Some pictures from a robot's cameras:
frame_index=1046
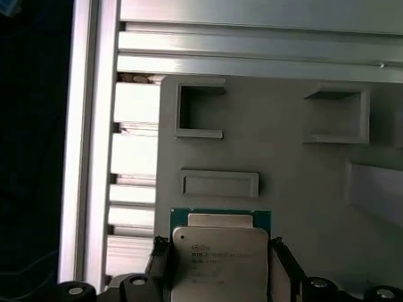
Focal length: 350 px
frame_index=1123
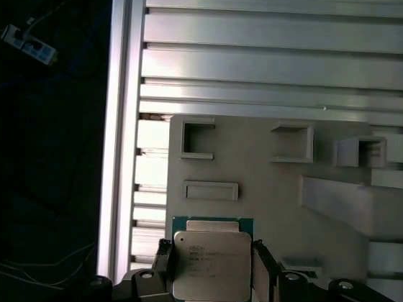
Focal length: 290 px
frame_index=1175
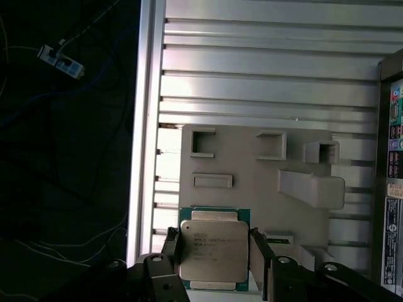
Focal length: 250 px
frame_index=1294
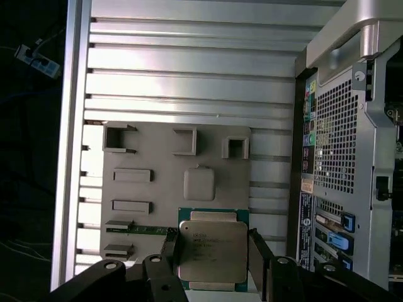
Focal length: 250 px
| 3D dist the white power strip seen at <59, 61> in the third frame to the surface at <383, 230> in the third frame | 141.8 cm. |
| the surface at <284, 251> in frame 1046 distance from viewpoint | 14.7 cm. |
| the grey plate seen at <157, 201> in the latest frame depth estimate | 36.8 cm. |
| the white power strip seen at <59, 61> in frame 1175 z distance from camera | 122.4 cm. |
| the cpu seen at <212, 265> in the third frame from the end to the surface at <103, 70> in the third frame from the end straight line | 117.0 cm. |
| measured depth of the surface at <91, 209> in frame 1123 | 115.5 cm. |
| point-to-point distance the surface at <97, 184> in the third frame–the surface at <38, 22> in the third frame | 87.7 cm. |
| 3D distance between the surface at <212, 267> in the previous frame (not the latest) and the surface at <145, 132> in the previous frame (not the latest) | 26.5 cm. |
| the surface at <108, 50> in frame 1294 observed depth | 38.0 cm. |
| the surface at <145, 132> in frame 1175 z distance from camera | 37.8 cm. |
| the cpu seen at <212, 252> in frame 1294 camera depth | 15.3 cm. |
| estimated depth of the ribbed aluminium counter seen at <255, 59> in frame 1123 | 31.7 cm. |
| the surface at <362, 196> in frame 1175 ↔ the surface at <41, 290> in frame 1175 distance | 151.0 cm. |
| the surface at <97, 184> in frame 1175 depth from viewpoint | 122.5 cm. |
